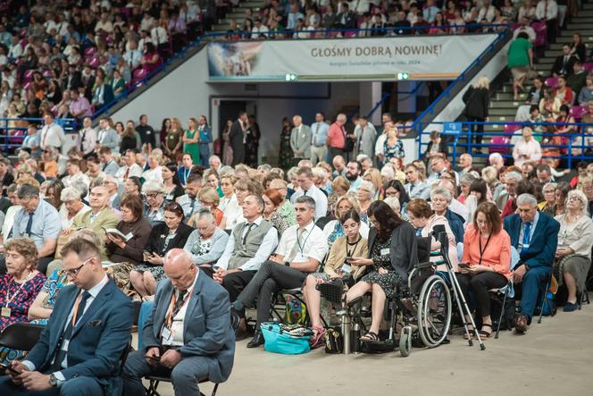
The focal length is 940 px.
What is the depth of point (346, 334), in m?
7.77
